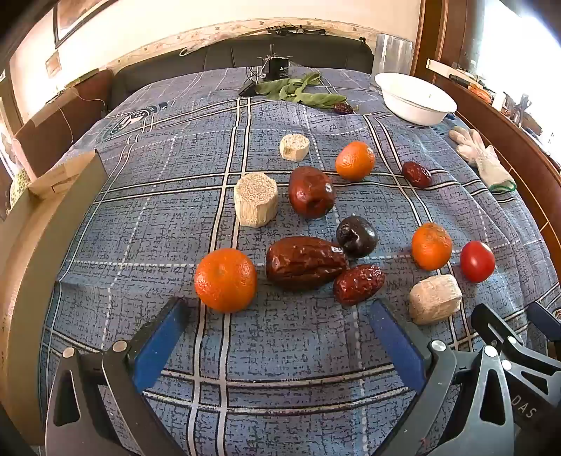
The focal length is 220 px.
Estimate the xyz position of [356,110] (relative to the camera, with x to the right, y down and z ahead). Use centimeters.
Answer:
(11.6, -18.9, 27.0)

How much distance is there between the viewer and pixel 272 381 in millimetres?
88

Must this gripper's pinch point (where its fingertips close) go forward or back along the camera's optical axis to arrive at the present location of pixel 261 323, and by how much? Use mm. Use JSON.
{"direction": "back", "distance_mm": 24}

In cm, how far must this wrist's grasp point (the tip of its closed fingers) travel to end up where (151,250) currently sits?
9.2

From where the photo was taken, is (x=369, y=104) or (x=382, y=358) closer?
(x=382, y=358)

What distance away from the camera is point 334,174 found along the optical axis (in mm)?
179

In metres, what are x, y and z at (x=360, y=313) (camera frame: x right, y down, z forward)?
(0.045, 0.043, 0.108)

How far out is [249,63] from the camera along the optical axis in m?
0.909

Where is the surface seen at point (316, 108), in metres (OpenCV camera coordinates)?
(0.052, -0.182, 0.266)

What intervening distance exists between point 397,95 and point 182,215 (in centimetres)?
31.8

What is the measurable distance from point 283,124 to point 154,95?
1.348ft

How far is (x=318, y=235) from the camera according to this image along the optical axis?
0.139 m

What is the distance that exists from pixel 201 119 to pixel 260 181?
0.599 feet

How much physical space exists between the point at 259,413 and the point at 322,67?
4.415 feet

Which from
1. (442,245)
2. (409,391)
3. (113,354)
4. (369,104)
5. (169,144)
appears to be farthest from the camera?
(369,104)

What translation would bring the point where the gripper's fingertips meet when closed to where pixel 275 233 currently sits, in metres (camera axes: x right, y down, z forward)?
(-0.003, -0.036, 0.010)

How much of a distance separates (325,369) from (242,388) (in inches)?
1.65

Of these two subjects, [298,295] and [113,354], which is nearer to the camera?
[113,354]

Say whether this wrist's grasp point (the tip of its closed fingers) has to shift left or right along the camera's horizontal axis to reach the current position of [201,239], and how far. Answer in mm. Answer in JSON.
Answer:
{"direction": "left", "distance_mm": 52}

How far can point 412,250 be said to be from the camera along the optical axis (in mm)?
123

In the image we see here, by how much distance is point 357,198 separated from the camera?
15.9 cm

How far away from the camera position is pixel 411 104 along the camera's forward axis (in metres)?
0.227

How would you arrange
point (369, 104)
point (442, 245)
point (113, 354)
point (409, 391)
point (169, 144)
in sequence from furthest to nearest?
1. point (369, 104)
2. point (169, 144)
3. point (442, 245)
4. point (409, 391)
5. point (113, 354)

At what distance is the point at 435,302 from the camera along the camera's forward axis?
0.288 ft

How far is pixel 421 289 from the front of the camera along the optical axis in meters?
0.097

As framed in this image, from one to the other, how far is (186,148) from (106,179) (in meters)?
0.108

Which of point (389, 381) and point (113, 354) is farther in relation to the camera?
point (389, 381)
